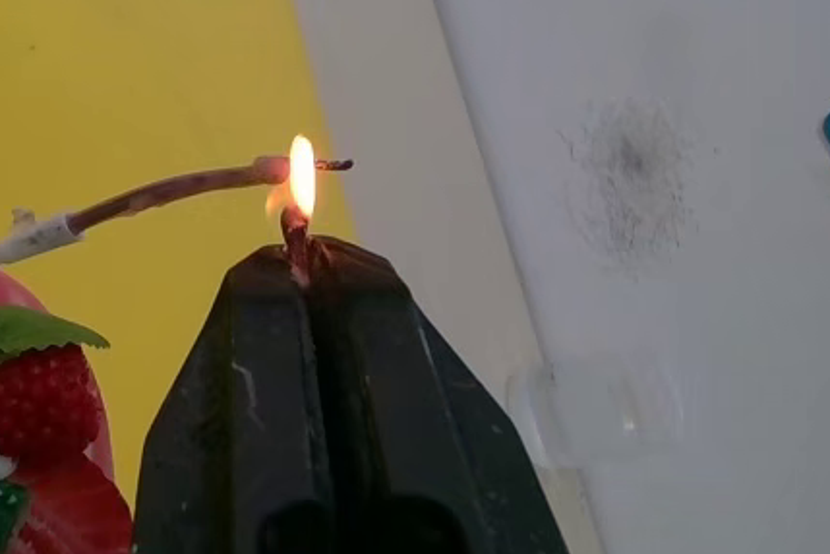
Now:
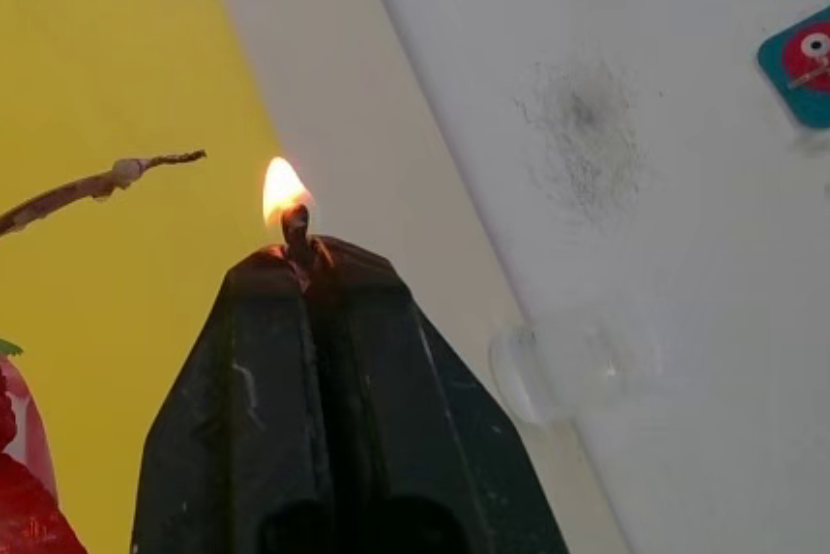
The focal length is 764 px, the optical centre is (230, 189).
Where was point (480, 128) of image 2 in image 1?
[523, 160]
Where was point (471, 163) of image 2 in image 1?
[508, 194]
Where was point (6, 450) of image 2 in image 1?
[86, 450]
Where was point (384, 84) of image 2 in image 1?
[433, 102]
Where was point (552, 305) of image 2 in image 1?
[573, 348]
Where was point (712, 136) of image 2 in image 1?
[764, 201]
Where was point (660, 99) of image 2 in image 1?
[714, 156]
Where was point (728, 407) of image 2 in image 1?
[742, 478]
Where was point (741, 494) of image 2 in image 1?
out of view
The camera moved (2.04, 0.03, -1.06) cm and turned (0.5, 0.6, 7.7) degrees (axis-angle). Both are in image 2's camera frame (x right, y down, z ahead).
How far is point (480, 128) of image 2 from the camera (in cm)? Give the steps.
Match in image 1: (523, 160)
Lens distortion: small
Without the rotation = (523, 160) rotated by (-0.5, -0.6, -7.7) degrees = (508, 128)
Shift in x = 508 - 480 = 28 px
Pixels from centre = 508 - 230 = 278 px
Depth = (focal length × move right - pixels from centre × move ahead) / shift = (764 × 2.04 - 278 × (-1.06)) / 28 = (1558.56 - (-294.68)) / 28 = 1853.24 / 28 = 66.2 cm
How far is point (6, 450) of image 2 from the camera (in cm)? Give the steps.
Match in image 1: (86, 450)
Lens distortion: small
Without the rotation = (86, 450) rotated by (-0.5, -0.6, -7.7) degrees = (114, 476)
Shift in x = 114 - 6 = 108 px
Pixels from centre = 114 - 230 = -116 px
Depth = (focal length × move right - pixels from centre × move ahead) / shift = (764 × 2.04 - (-116) × (-1.06)) / 108 = (1558.56 - 122.96) / 108 = 1435.6 / 108 = 13.3 cm
